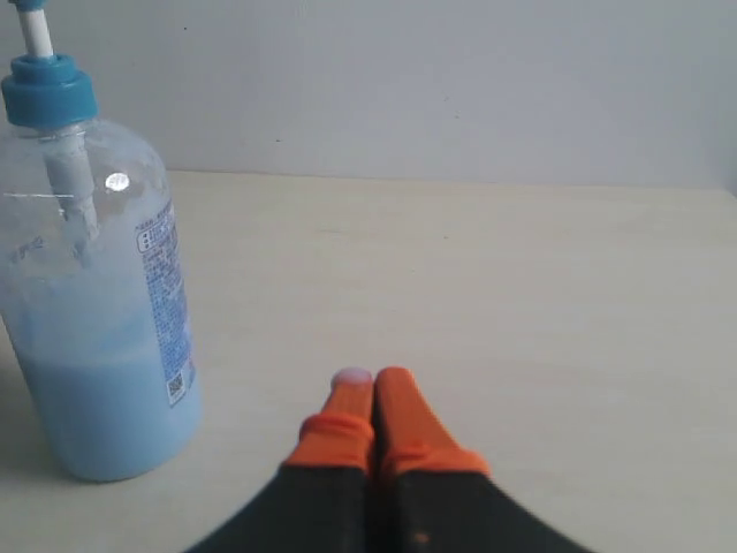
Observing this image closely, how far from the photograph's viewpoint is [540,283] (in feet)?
1.678

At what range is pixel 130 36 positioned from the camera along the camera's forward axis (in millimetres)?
631

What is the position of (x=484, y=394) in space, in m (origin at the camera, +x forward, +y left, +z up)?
(0.391, -0.081, -0.096)

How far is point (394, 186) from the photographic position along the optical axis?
0.689 m

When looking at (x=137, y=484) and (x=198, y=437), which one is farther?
(x=198, y=437)

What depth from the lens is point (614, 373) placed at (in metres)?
0.414

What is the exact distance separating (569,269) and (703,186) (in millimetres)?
289

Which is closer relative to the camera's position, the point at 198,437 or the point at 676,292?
the point at 198,437

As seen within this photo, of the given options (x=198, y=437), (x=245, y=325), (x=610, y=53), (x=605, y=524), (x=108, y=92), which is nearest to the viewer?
(x=605, y=524)

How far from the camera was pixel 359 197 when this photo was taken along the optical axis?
25.91 inches

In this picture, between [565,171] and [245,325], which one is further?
[565,171]

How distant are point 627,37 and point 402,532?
656 millimetres

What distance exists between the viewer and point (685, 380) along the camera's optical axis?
1.345ft

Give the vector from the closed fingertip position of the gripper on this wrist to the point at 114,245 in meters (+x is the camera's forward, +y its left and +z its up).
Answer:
(0.137, 0.115, 0.037)

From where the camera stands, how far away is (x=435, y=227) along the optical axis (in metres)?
0.599

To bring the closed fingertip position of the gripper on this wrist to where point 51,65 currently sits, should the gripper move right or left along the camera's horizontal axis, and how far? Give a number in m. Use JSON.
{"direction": "left", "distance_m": 0.134}

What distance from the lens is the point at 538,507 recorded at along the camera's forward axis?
12.55 inches

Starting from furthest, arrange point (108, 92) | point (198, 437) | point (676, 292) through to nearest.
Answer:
point (108, 92) > point (676, 292) > point (198, 437)

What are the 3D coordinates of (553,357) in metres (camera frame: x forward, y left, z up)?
(0.427, -0.139, -0.077)

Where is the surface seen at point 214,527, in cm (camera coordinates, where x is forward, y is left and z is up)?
(30.4, 8.1, -14.5)

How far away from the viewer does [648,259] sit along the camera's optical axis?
0.552 m

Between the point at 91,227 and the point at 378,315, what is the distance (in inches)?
10.21

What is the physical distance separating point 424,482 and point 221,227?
1.767ft

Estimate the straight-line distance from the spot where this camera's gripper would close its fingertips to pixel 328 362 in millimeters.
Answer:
301

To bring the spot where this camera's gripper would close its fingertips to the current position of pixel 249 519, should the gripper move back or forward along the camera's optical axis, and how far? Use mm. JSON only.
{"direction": "back", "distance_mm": 53}

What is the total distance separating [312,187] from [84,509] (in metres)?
0.438

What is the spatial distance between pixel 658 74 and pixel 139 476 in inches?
24.76
